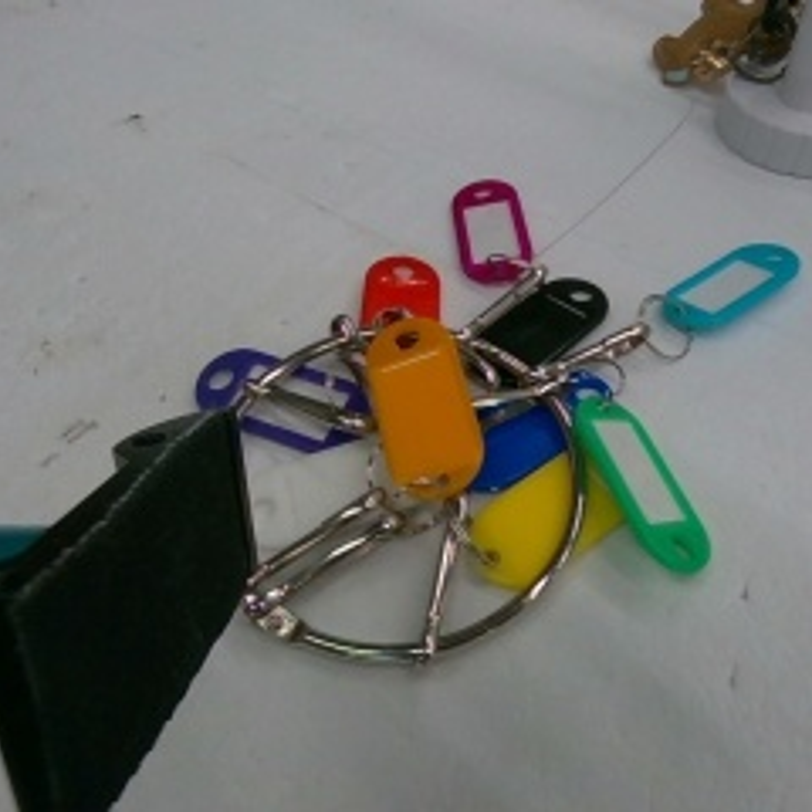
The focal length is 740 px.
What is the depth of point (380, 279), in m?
0.210
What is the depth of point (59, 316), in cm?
20.8
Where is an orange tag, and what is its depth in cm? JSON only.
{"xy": [424, 404], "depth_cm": 16.4}
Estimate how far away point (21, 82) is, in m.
0.286
